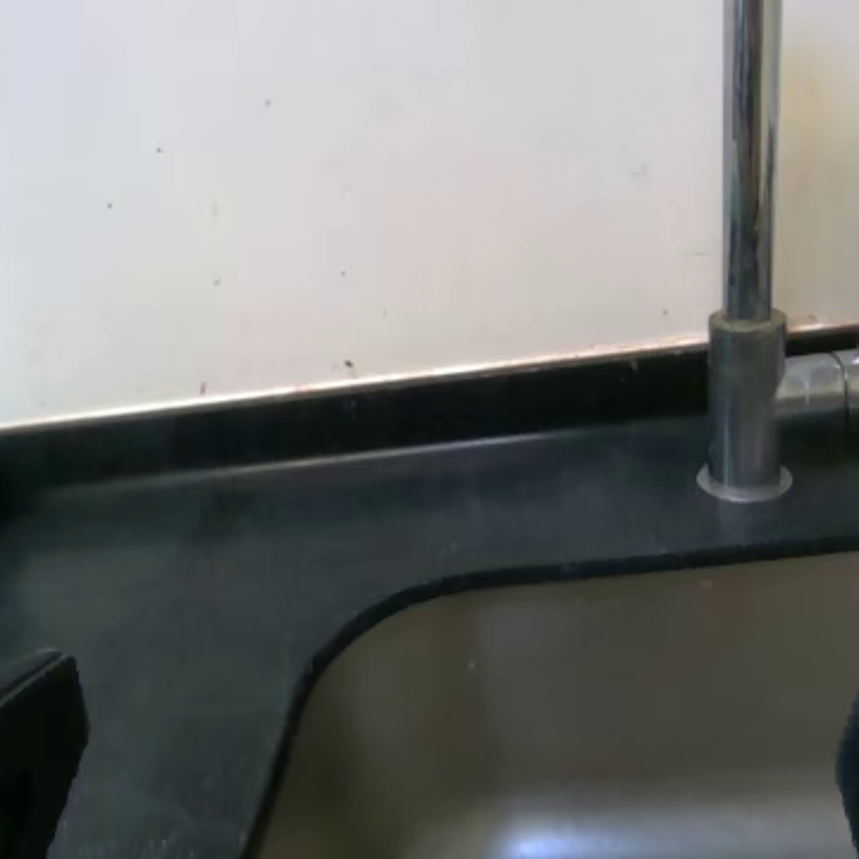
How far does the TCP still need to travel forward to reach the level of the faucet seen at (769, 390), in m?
0.283 metres
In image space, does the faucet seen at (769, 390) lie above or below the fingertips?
above
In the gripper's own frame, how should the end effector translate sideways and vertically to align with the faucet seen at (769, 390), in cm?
right 14.7 centimetres and down 9.0 centimetres
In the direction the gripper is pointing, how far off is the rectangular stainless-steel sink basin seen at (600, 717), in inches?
7.8 inches
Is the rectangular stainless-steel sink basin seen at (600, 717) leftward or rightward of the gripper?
right
